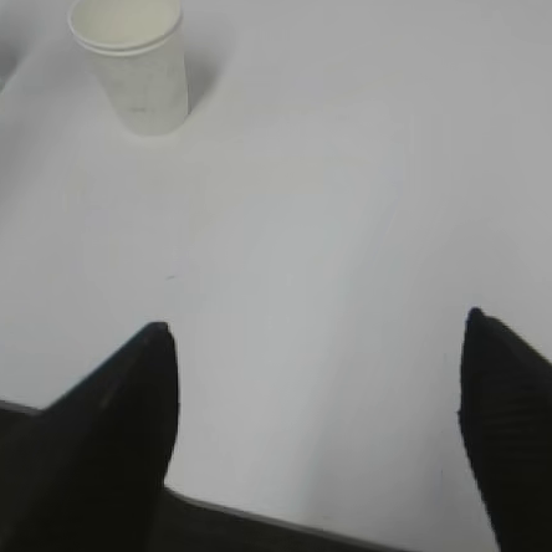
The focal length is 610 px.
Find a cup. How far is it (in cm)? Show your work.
Location: (132, 55)
Edge pixels: (88, 61), (183, 53)
Span in the image = √((183 - 88)² + (61 - 53)²) = 95 px
Real span ≈ 6.2 cm
Distance from the camera = focal length × real span / span in the image = 610 × 6.2 / 95 = 39.8 cm
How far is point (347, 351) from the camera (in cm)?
36.7
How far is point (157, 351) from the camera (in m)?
0.103
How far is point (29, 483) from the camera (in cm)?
6.8
